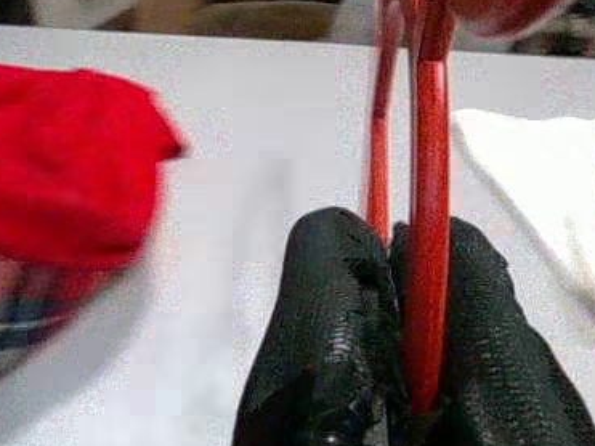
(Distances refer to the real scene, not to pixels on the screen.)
d(the spot at (505, 202), the spot at (473, 299)) = 32.8 cm
range to the spot at (198, 381) = 26.8 cm
camera depth of the spot at (505, 202) = 38.2 cm
the spot at (473, 259) distance from lens = 7.9 cm
viewer distance to the spot at (526, 345) = 6.6 cm
the spot at (473, 299) range from camera = 7.1 cm
range the spot at (92, 408) to the spot at (594, 223) = 25.9 cm
the spot at (594, 223) farther than the spot at (92, 408) by = 8.4 cm
